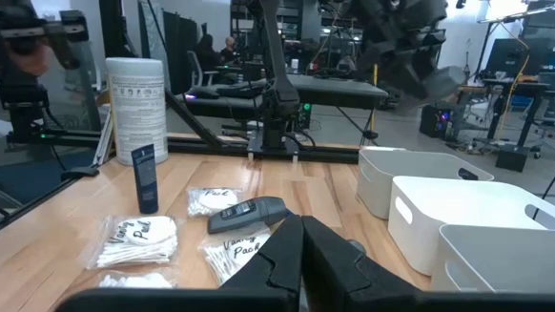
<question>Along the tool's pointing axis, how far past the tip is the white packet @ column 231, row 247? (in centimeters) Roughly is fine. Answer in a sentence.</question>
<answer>Depth-wise, along the approach, the white packet @ column 231, row 247 lies in front of the fingers by 22cm.</answer>
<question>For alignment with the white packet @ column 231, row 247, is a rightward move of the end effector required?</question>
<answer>no</answer>
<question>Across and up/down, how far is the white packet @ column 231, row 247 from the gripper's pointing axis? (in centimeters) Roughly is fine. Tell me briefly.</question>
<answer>Shift 6cm to the left and 15cm down.</answer>
